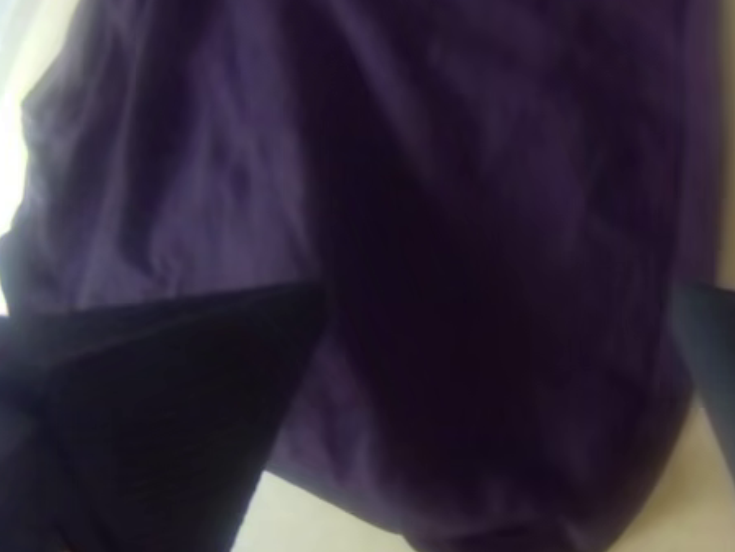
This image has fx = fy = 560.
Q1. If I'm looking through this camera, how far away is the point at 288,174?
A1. roughly 24.3 cm

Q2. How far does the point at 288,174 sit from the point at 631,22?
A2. roughly 15.5 cm

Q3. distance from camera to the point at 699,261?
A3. roughly 16.6 cm

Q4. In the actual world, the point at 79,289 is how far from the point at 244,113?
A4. roughly 21.4 cm

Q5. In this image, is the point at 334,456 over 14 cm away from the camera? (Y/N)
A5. Y

